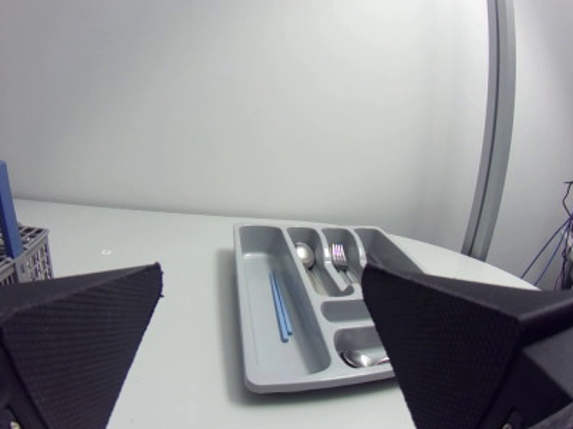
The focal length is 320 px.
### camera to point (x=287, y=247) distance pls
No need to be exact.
511 mm.

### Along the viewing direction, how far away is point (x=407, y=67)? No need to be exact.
755 mm.

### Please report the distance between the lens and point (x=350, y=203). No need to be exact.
854 mm.

